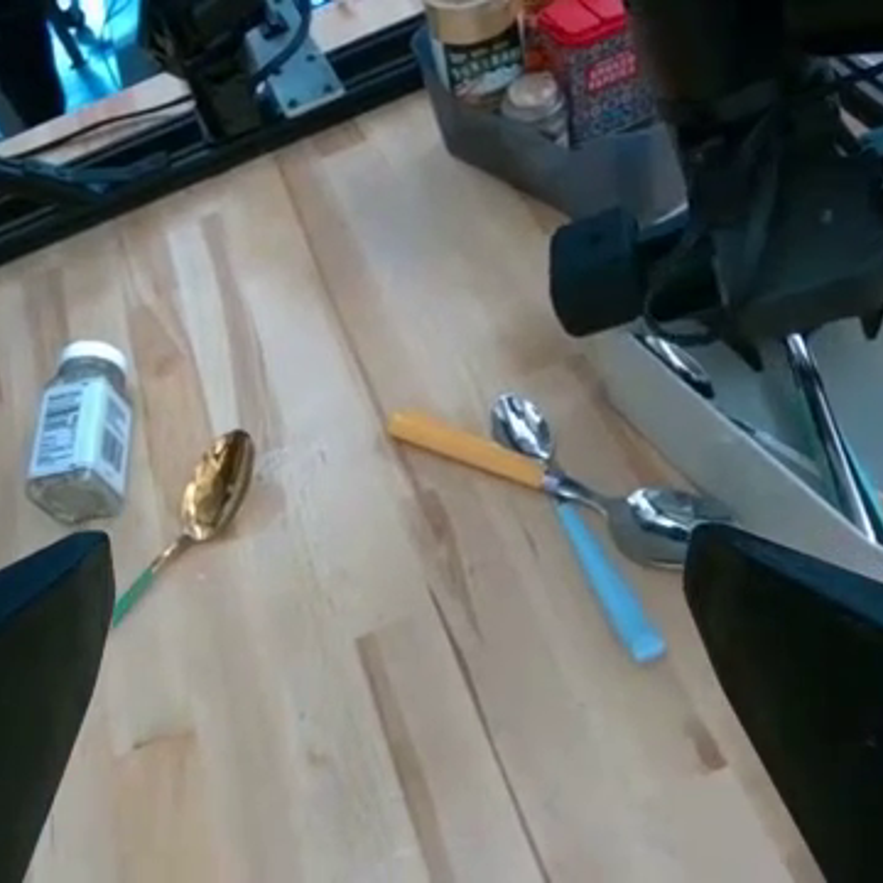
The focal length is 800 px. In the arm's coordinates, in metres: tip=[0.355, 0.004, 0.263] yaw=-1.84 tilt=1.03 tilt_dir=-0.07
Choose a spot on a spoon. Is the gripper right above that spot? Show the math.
Spoon: at (226, 469)
Where the gripper would land: (581, 868)
Error right in the image ≈ -0.156 m
Error up in the image ≈ 0.200 m
Image right, in the arm's axes = (cos(yaw), sin(yaw)) = (cos(-1.84), sin(-1.84)) = (-0.266, -0.964)
Image up, in the arm's axes = (-sin(yaw), cos(yaw)) = (0.964, -0.266)
Move = error right × image right + error up × image up = -0.156 × (-0.266, -0.964) + 0.200 × (0.964, -0.266) = (0.234, 0.097) m
Goal = tip + move = (0.355, 0.004) + (0.234, 0.097) = (0.589, 0.101) m
Distance to move = √(0.234² + 0.097²) = 0.253 m
Lined up (within 0.02 m)? 0.253 ≥ 0.02, so no
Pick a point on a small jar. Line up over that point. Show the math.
Small jar: at (79, 464)
Where the gripper would land: (581, 868)
Error right in the image ≈ -0.236 m
Error up in the image ≈ 0.205 m
Image right, in the arm's axes = (cos(yaw), sin(yaw)) = (cos(-1.84), sin(-1.84)) = (-0.266, -0.964)
Image up, in the arm's axes = (-sin(yaw), cos(yaw)) = (0.964, -0.266)
Move = error right × image right + error up × image up = -0.236 × (-0.266, -0.964) + 0.205 × (0.964, -0.266) = (0.260, 0.173) m
Goal = tip + move = (0.355, 0.004) + (0.260, 0.173) = (0.615, 0.177) m
Distance to move = √(0.260² + 0.173²) = 0.312 m
Already lined up (within 0.02 m)? 0.312 ≥ 0.02, so no
